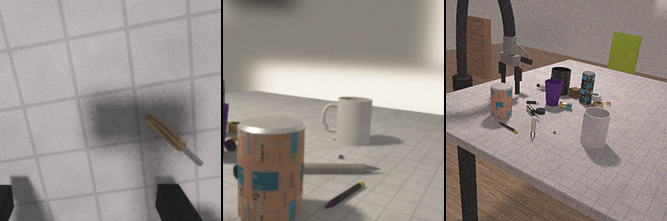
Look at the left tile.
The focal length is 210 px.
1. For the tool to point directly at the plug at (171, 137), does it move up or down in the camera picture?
Up.
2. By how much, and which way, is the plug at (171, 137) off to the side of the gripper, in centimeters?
5cm right.
